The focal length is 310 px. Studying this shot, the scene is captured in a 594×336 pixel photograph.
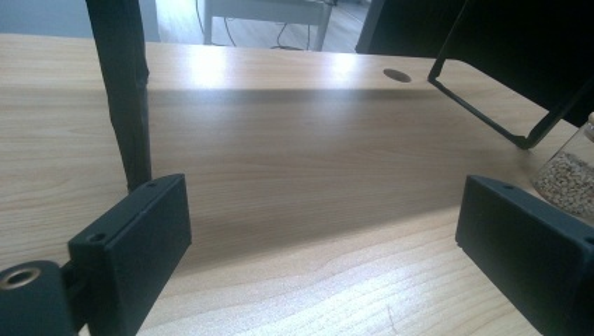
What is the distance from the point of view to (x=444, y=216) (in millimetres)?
259

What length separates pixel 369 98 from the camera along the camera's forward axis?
0.413 meters

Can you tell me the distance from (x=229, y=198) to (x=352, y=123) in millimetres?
183

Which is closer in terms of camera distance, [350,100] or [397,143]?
[397,143]

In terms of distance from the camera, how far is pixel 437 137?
36.4 centimetres

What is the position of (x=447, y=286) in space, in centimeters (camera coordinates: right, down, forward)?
(10.2, 8.0, 20.5)

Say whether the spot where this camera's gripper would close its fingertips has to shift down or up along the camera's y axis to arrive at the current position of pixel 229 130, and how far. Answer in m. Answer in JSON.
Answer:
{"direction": "up", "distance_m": 0.043}

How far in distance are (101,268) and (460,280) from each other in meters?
0.222

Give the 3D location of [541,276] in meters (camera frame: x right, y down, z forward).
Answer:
(0.054, 0.024, 0.067)

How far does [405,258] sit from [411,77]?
38.5 centimetres

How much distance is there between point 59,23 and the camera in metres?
1.233

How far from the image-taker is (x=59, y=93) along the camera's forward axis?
0.951 ft

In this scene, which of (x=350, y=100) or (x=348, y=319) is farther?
(x=350, y=100)

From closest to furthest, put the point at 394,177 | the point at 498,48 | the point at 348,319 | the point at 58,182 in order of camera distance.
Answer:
the point at 348,319 < the point at 58,182 < the point at 394,177 < the point at 498,48

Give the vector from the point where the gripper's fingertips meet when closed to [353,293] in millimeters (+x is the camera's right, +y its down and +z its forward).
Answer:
(25, 70, 74)

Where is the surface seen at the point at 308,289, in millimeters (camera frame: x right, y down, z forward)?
(7, 74, 184)

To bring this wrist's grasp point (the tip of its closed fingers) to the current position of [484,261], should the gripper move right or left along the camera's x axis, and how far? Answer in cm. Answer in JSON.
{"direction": "right", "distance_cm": 4.3}

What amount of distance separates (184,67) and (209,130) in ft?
0.465

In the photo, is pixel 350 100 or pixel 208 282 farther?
pixel 350 100

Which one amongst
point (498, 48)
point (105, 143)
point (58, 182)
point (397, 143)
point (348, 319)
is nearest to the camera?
point (348, 319)

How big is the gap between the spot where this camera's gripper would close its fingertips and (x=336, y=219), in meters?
0.125

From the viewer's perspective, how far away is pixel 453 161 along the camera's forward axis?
0.330m

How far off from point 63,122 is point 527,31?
892 mm

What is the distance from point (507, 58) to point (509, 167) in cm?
53.8

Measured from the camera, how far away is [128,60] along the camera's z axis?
0.454ft

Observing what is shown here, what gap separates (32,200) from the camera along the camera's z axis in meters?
0.194

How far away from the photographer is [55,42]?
1.205ft
